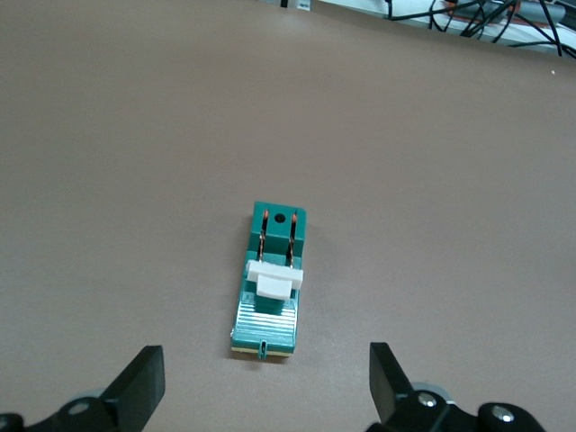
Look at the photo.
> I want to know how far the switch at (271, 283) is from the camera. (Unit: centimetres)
Around 22.8 centimetres
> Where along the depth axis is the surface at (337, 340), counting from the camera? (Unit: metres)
Around 0.266 metres
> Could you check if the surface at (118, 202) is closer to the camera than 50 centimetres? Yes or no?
Yes
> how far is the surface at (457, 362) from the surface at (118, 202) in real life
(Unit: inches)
Around 12.1 inches
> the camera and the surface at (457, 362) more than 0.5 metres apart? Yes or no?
No
